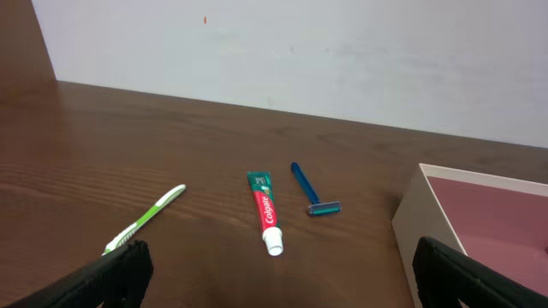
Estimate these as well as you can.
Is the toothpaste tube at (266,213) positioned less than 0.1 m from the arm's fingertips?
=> No
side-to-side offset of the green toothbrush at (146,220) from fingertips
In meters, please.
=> 0.15 m left
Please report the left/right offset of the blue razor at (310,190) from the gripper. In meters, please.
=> 0.05 m right
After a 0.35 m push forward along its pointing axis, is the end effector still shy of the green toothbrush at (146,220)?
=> No
